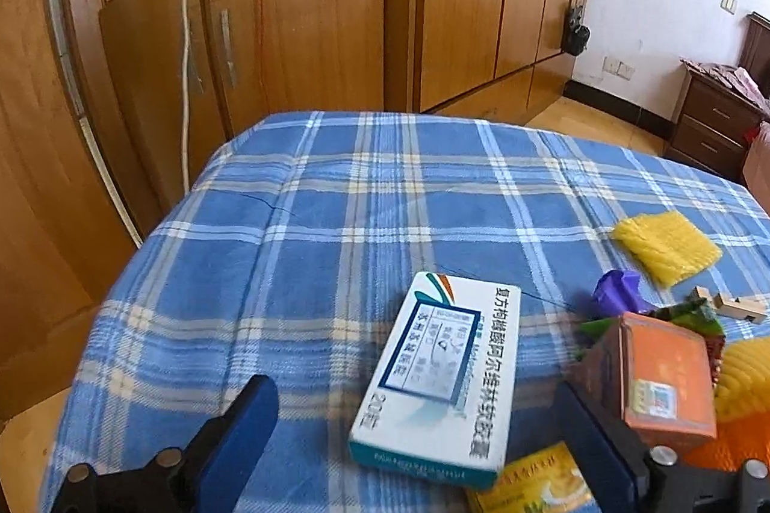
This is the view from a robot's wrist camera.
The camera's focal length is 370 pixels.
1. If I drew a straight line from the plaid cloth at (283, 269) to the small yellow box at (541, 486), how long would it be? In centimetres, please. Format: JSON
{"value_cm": 15.9}
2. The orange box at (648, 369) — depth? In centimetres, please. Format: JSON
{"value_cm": 10.3}
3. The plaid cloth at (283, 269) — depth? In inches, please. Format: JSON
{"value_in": 7.4}
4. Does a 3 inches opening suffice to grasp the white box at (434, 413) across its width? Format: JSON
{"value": true}
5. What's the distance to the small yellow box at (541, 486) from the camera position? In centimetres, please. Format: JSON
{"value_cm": 10.9}
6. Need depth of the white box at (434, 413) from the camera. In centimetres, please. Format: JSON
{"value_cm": 11.4}
